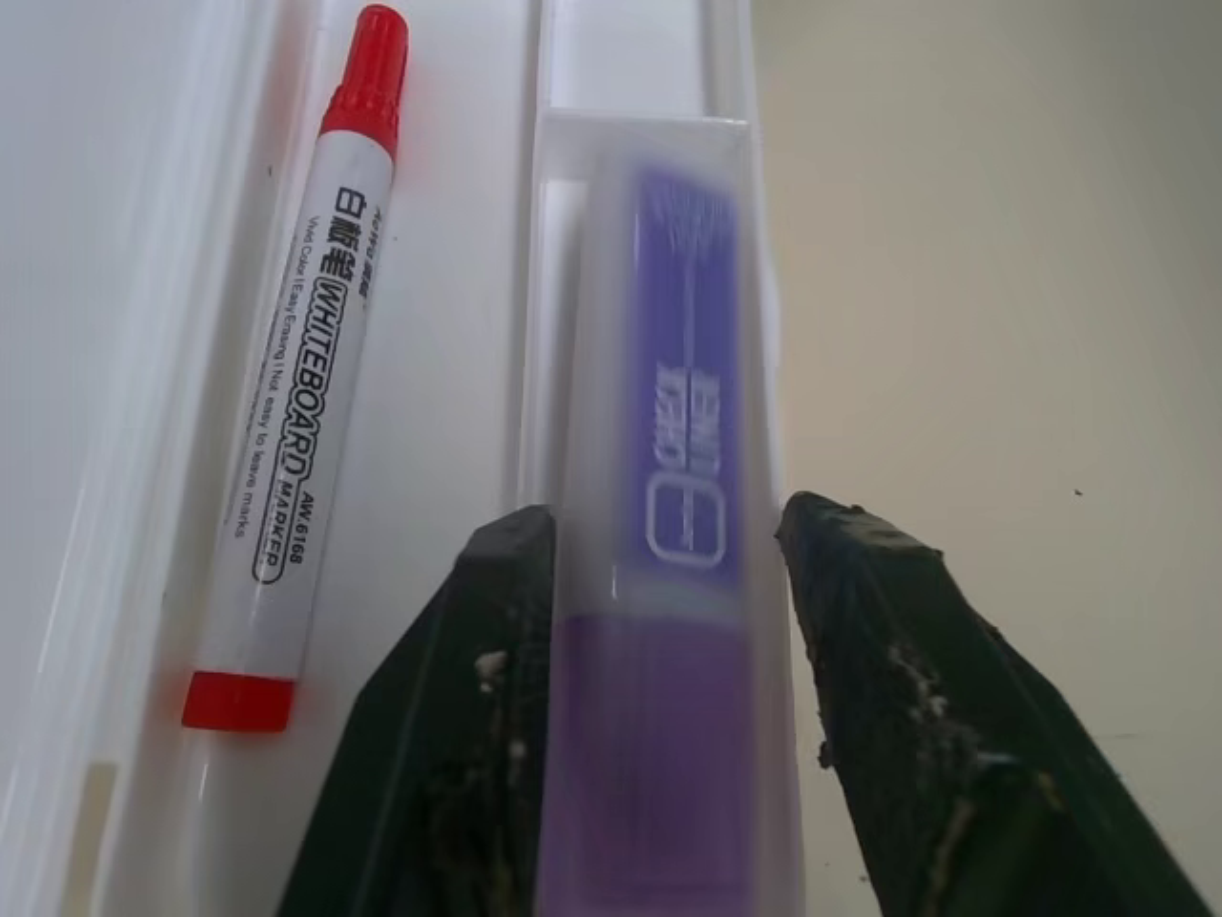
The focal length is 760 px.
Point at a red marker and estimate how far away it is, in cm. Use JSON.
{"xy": [273, 526], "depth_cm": 10.8}
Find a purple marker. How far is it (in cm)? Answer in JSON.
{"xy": [646, 803], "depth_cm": 8.9}
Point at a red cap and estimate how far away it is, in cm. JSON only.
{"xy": [363, 104], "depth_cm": 13.0}
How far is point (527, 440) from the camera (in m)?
0.125
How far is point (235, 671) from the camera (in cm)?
10.3
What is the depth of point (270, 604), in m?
0.106
